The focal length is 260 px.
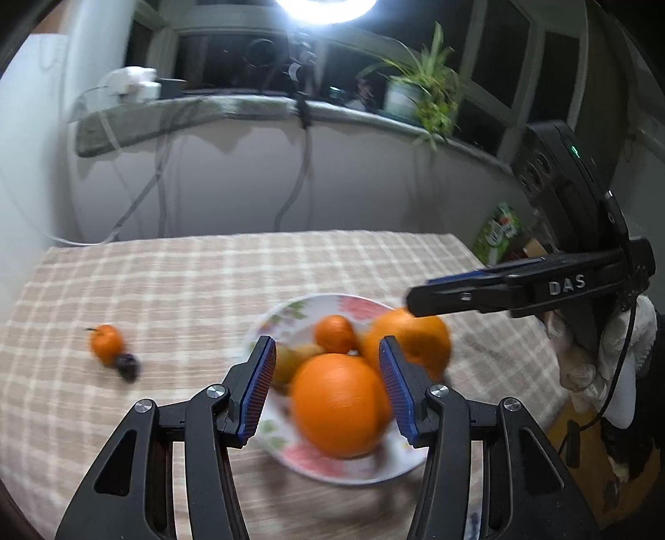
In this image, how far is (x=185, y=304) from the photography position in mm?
245

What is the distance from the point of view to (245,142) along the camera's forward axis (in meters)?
0.40

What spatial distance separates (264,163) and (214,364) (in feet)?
1.24

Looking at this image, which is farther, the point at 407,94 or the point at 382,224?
the point at 382,224

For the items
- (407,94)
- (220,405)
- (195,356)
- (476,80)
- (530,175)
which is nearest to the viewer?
(220,405)

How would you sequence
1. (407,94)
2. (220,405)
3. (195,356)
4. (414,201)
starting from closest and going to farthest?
(220,405) → (195,356) → (407,94) → (414,201)

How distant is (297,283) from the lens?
1.007 ft

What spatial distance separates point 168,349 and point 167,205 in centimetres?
34.8

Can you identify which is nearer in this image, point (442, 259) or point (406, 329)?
point (406, 329)

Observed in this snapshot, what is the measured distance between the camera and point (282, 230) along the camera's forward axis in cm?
56.0

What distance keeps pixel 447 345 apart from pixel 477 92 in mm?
1799

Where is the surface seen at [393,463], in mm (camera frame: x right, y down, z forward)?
(46, 129, 137)

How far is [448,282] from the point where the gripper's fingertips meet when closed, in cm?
7.5

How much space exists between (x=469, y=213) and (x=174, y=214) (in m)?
0.82

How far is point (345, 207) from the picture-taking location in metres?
0.57

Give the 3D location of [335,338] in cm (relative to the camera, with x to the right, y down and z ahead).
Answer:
(0.7, 5.2, 20.9)

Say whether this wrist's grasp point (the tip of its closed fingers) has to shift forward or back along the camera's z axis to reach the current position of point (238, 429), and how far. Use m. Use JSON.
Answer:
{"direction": "back", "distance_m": 0.065}

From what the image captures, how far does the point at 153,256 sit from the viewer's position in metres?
0.28

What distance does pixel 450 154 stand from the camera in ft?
1.80

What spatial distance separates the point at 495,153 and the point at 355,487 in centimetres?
219.4

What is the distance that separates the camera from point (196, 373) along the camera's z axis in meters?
0.19

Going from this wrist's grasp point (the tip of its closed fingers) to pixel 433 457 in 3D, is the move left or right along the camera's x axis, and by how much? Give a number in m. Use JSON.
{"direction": "right", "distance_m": 0.029}

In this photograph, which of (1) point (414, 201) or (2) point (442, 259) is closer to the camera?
(2) point (442, 259)

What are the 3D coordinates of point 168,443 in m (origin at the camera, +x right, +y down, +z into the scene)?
(-0.054, 0.058, 0.061)

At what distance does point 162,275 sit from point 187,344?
0.11m

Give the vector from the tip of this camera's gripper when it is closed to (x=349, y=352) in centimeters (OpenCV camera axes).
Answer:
(1.9, 3.2, 8.3)

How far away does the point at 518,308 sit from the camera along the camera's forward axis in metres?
0.09
